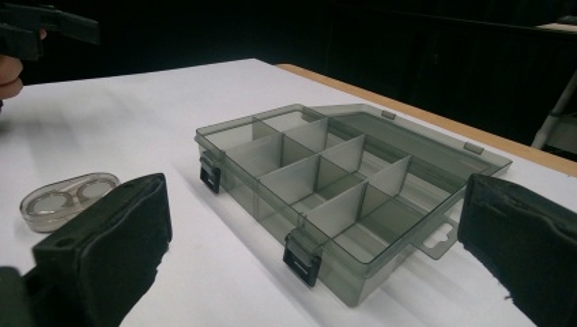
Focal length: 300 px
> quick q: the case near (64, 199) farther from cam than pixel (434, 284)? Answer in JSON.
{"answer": true}
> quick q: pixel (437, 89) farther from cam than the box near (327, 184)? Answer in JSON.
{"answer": true}
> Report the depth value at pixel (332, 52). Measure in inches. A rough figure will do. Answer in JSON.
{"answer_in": 57}
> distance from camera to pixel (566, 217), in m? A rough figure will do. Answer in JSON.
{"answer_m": 0.06}
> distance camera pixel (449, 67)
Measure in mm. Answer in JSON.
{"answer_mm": 1328}
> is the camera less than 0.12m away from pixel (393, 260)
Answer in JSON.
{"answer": false}
